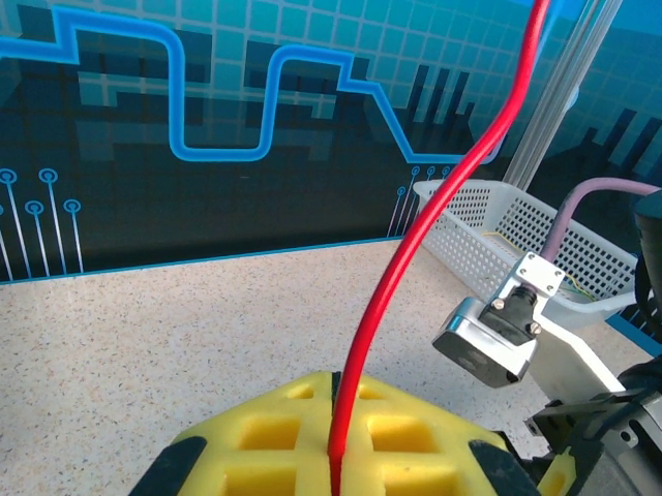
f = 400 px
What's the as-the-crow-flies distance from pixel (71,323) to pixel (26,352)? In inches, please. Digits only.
1.9

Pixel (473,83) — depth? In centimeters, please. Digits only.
65.6

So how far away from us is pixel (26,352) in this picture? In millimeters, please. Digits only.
393

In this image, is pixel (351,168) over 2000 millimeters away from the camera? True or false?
false

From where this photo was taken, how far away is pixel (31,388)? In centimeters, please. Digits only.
36.4

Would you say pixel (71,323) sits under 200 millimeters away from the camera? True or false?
false

